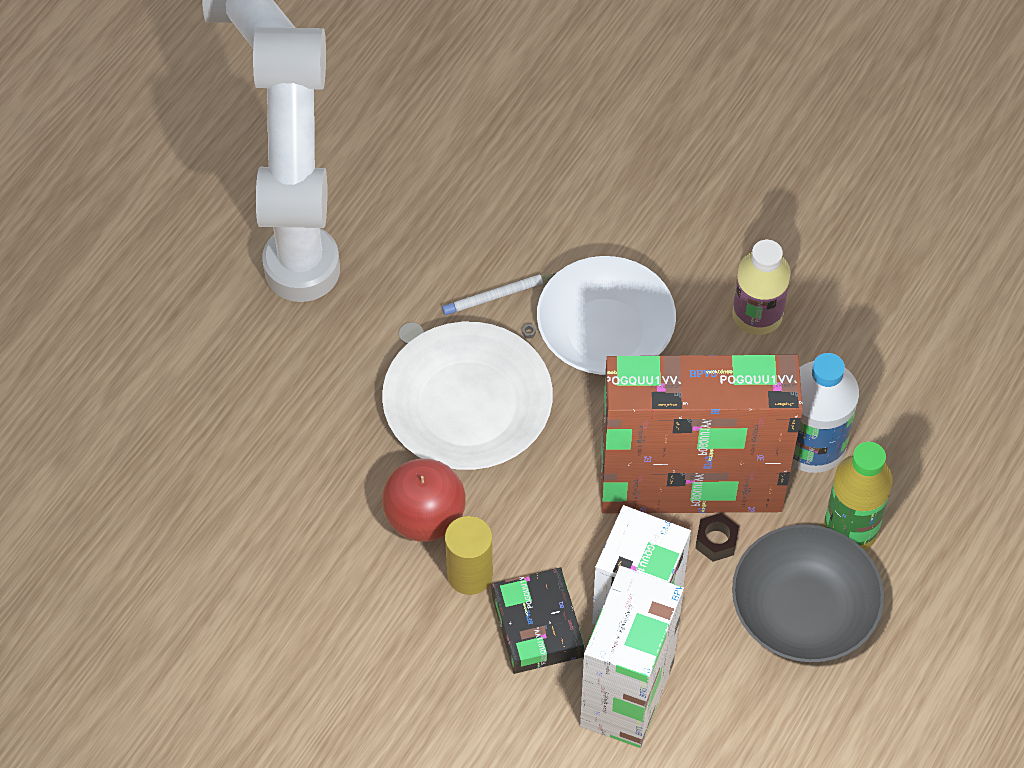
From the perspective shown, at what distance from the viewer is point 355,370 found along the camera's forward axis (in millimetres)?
2519

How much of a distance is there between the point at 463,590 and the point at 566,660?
0.122 meters

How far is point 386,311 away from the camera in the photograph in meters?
2.554

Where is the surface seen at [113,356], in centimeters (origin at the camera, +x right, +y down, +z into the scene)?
(-40.9, -2.8, 252.8)

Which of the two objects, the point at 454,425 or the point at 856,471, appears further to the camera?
the point at 454,425

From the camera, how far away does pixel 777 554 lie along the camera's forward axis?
7.861 ft

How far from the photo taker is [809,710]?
7.651ft

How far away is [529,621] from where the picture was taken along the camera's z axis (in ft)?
7.697

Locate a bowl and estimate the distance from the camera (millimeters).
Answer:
(605, 312), 2548 millimeters

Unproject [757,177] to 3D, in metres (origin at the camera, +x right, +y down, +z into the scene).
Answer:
(0.263, -0.221, 2.636)

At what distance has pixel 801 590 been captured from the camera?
94.09 inches

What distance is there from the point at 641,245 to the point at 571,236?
0.074 meters

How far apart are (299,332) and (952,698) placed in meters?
0.756

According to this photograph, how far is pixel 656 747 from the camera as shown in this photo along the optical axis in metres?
2.314

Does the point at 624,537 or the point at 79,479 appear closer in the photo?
the point at 624,537

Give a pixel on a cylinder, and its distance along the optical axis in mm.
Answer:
[469, 555], 2323 mm

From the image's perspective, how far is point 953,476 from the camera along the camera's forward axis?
2.456 metres

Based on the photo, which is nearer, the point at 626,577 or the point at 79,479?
the point at 626,577

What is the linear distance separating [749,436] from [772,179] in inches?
17.04
